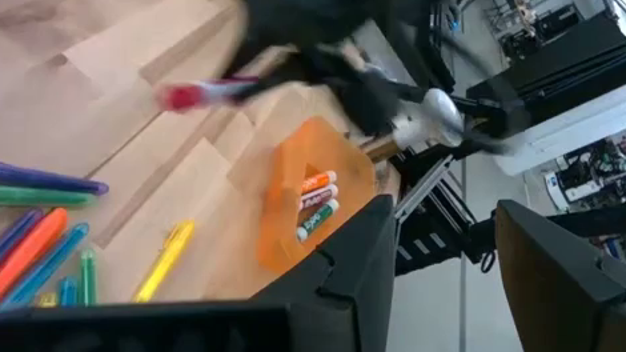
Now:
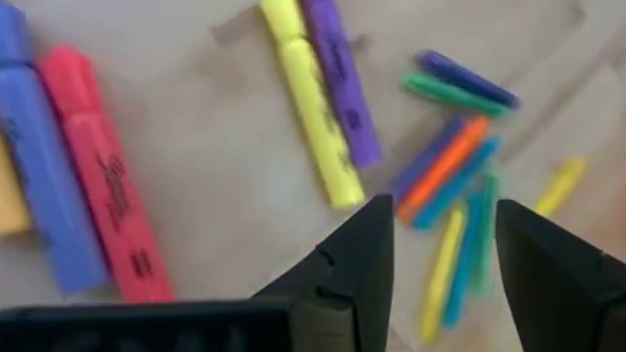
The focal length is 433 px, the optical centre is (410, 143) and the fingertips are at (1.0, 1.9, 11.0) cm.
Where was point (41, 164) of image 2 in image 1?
out of view
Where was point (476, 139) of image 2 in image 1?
[56, 230]
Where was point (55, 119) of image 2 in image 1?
out of view
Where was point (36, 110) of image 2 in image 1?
out of view
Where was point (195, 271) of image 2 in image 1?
out of view
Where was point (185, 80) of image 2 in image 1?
out of view
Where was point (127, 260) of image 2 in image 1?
out of view
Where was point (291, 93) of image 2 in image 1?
out of view
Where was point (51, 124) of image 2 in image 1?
out of view
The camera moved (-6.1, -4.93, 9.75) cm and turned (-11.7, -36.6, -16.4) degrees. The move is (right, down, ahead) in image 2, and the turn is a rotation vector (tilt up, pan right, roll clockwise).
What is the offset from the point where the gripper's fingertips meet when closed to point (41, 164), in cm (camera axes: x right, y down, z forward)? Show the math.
In image 1: out of view, so can't triangulate
Depth by eye ≈ 16.1 cm
Right of the camera ≈ -13.9 cm
Down from the camera ≈ 0.8 cm
From the fingertips = (right, down, depth) - fingertips = (-13.9, 0.8, 16.1) - (1.0, 1.9, 11.0) = (-14.9, -1.1, 5.1) cm
Would closing now pinch that exact spot? no
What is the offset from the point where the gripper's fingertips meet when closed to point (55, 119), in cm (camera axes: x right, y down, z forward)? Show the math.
In image 1: out of view, so can't triangulate
Depth by eye ≈ 16.8 cm
Right of the camera ≈ -14.0 cm
Down from the camera ≈ -0.9 cm
From the fingertips = (right, down, depth) - fingertips = (-14.0, -0.9, 16.8) - (1.0, 1.9, 11.0) = (-15.0, -2.8, 5.8) cm
Would closing now pinch that exact spot? no
